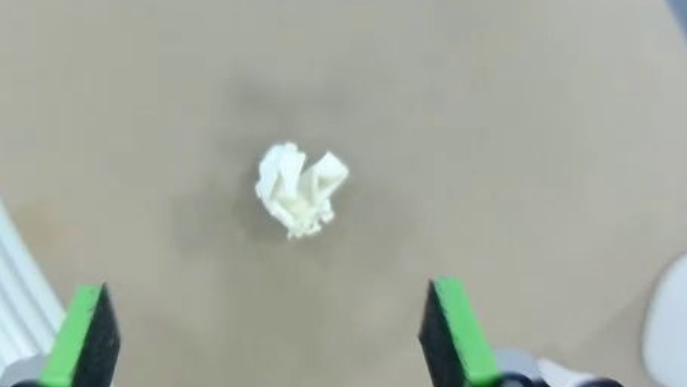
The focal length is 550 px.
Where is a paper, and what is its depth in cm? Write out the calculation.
Pixel: (296, 195)
Endpoints: (257, 183), (329, 200)
Apparent size = √((329 − 257)² + (200 − 183)²) = 74 px
Real size ≈ 5.6 cm
Depth = focal length × real size / apparent size = 550 × 5.6 / 74 = 41.6 cm
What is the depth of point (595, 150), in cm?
40.8
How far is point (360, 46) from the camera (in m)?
0.413
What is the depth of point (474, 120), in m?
0.410
